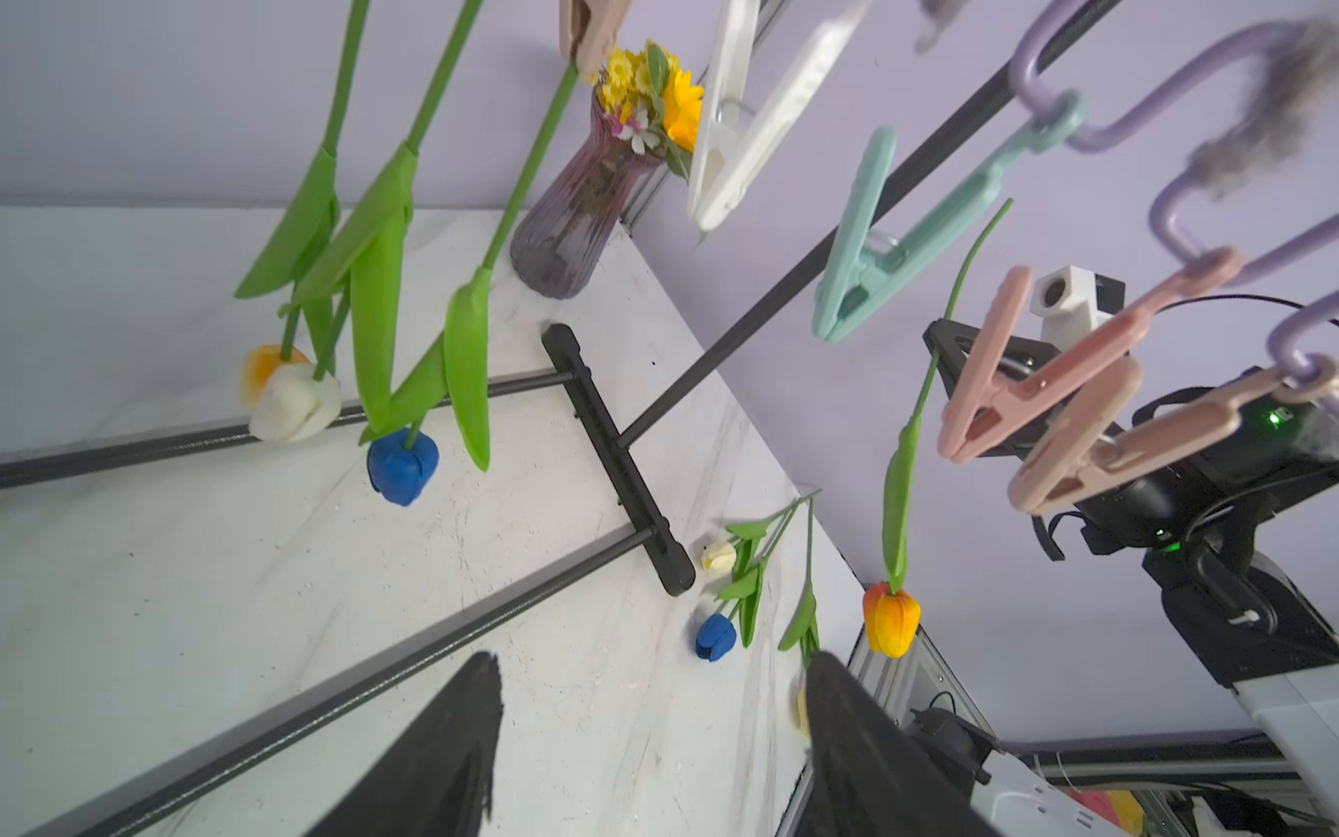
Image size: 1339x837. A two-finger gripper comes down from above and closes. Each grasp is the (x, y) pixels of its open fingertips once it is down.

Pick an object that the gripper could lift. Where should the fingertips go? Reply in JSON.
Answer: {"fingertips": [[700, 540], [720, 586]]}

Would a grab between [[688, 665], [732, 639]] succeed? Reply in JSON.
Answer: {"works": true}

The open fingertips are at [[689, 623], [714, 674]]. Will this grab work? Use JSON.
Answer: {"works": true}

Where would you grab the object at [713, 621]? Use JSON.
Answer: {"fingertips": [[698, 608], [716, 672]]}

